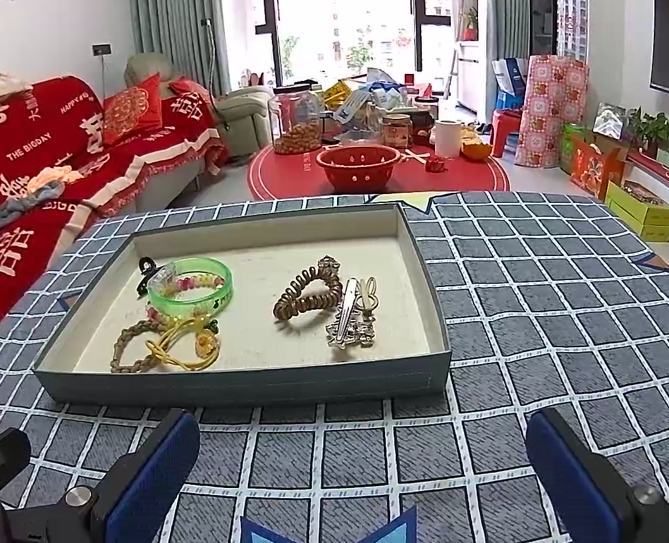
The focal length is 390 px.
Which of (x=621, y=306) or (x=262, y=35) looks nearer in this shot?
(x=621, y=306)

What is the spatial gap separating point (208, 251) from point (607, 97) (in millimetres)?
2759

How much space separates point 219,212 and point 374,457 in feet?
1.288

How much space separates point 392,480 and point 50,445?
0.758 ft

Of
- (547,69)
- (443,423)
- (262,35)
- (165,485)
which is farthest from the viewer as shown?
(262,35)

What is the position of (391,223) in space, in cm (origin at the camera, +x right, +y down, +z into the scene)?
(5.6, -4.8, 38.3)

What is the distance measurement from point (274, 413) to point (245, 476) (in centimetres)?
4.5

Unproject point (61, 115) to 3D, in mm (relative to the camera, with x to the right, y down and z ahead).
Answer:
(-1459, -852, 1571)

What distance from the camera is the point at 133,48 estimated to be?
104.95 inches

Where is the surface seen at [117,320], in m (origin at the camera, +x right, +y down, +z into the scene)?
(-0.195, 0.040, 0.307)

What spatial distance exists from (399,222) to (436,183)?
0.533 meters

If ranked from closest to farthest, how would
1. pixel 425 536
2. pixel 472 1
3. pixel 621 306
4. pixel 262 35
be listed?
pixel 425 536 → pixel 621 306 → pixel 472 1 → pixel 262 35

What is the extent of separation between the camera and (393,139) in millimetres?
1107

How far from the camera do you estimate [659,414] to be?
172 millimetres

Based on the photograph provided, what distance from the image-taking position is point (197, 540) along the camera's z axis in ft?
0.495

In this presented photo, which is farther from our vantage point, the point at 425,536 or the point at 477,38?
the point at 477,38

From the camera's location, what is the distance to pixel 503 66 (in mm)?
2559

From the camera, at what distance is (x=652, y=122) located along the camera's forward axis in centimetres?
156.8

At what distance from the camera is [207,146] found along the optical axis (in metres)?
2.078

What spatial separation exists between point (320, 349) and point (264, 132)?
8.038 ft

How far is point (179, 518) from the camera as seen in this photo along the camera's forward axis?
16.1 centimetres

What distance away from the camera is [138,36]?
8.752 ft

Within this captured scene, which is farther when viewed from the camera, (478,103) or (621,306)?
(478,103)
